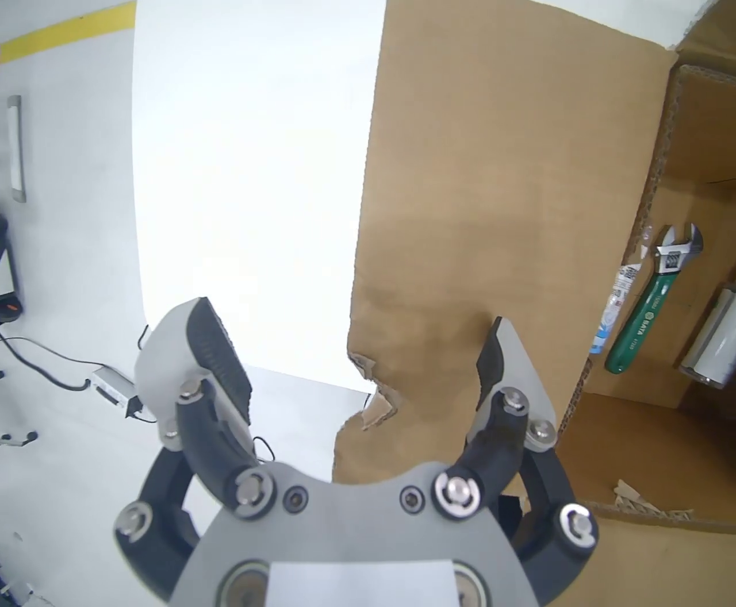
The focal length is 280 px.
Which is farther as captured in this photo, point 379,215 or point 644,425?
point 644,425

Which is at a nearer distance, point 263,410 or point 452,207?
point 452,207

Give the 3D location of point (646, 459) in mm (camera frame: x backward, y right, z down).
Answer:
(-209, 243, 129)

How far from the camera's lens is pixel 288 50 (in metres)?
0.27

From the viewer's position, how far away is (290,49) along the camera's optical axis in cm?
26.6

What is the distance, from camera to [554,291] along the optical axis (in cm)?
12.6

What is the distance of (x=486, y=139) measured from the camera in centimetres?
11.4

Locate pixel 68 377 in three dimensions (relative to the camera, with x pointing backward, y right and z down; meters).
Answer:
(-1.316, -1.492, 0.369)

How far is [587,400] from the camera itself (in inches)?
11.16

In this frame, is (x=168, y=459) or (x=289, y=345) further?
(x=289, y=345)

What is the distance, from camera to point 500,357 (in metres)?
0.10

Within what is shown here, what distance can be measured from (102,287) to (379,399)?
5.046 feet

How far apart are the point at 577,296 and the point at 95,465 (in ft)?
7.42

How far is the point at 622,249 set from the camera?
4.58 inches

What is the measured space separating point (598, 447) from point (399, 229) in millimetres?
269

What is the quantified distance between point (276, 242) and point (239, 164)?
0.10 meters

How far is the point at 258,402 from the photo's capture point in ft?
3.65
